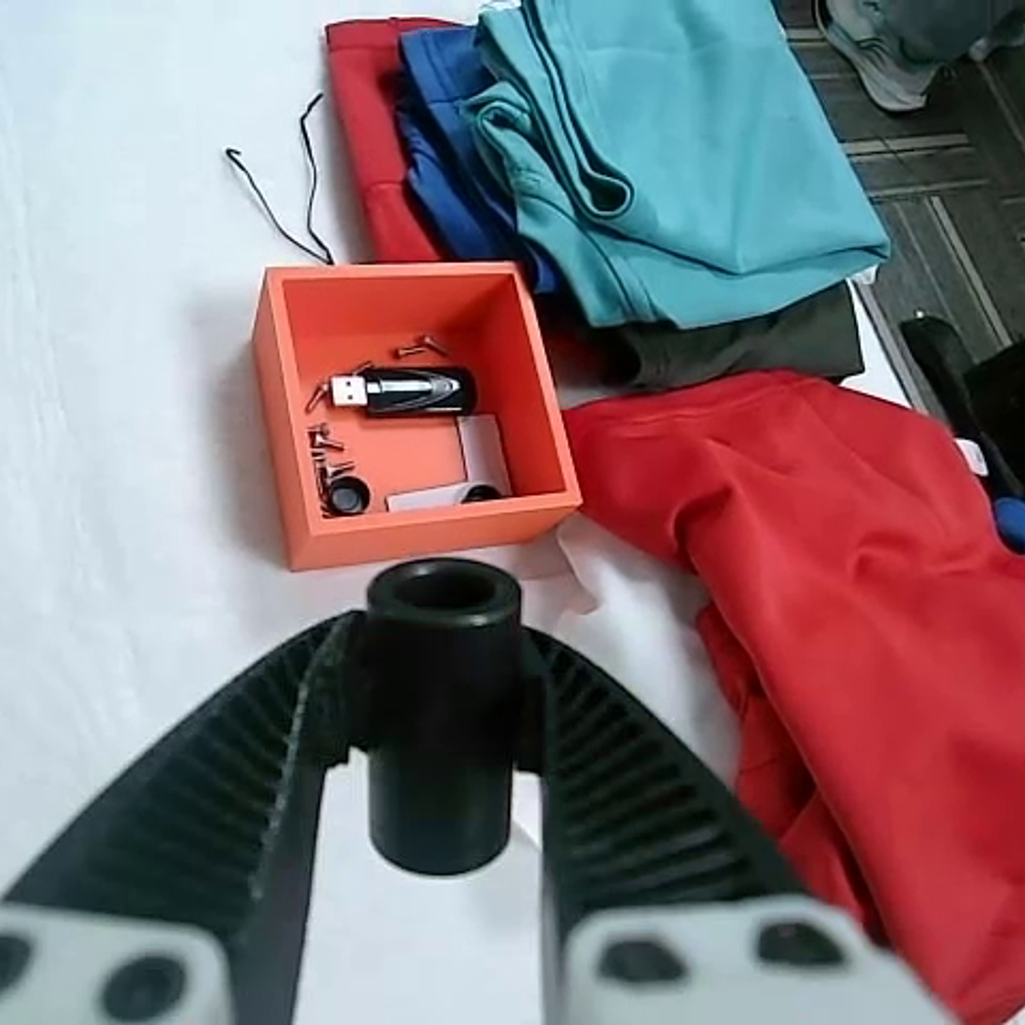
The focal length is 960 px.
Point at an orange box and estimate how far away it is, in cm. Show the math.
Location: (327, 319)
Endpoints: (266, 422), (551, 384)
Size in pixels = sqrt((551 - 266)^2 + (422 - 384)^2) = 288 px
Physical size: about 10.7 cm
Depth = focal length * physical size / size in pixels = 960 * 10.7 / 288 = 35.7 cm
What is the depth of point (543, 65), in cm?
39.3
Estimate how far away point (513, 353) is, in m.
0.378
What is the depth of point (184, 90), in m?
0.410
